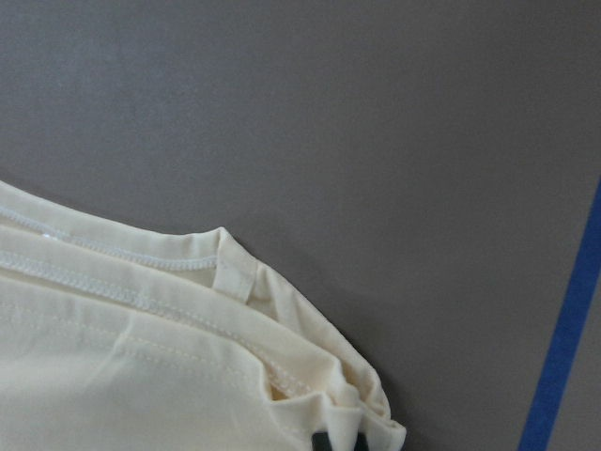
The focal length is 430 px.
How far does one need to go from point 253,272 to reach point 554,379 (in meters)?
0.13

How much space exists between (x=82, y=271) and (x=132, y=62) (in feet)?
0.34

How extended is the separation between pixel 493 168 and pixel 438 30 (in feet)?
0.22

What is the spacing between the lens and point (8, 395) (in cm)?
19.6

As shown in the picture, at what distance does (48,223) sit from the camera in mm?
209

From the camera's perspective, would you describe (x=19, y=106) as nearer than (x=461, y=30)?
No

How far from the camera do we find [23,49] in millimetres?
226

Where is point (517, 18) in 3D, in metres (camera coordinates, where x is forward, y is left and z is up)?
(0.193, -0.096, 0.092)

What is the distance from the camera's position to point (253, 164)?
20.1 centimetres

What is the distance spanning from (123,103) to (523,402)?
224 mm

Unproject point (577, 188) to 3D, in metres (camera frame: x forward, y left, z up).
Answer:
(0.181, -0.115, 0.015)

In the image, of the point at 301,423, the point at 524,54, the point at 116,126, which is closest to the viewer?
the point at 301,423

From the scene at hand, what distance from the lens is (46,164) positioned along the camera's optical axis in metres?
0.21

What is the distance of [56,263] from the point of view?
20.4 centimetres

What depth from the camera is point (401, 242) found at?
7.40 inches

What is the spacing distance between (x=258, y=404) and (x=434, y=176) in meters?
0.12

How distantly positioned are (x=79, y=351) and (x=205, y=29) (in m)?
0.16

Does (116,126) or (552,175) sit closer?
(552,175)

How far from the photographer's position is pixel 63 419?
0.632 ft

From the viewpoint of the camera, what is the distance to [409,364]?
0.18 meters

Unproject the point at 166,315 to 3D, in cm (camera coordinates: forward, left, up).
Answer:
(19.1, 6.0, -4.0)

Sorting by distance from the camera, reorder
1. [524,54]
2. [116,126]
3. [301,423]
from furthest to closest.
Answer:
[116,126] → [524,54] → [301,423]

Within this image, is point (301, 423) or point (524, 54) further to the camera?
point (524, 54)
